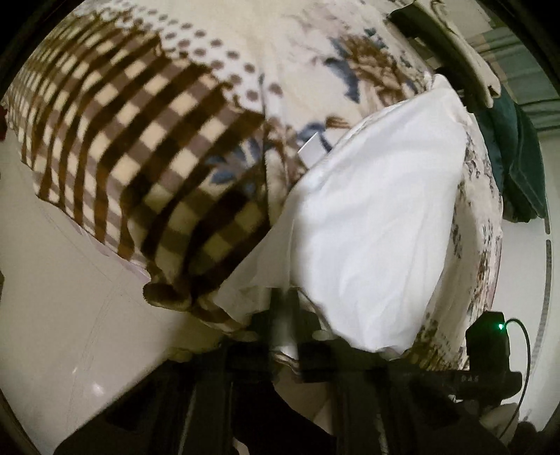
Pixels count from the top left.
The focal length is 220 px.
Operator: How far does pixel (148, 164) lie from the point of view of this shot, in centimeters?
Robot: About 11.6 cm
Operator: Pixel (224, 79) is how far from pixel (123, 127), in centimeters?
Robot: About 8.4 cm
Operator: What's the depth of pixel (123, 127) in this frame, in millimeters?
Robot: About 104 mm
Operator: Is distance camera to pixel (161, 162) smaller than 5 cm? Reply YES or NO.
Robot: NO
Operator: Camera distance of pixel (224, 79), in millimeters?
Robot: About 128 mm
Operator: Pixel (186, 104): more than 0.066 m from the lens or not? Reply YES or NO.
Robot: YES
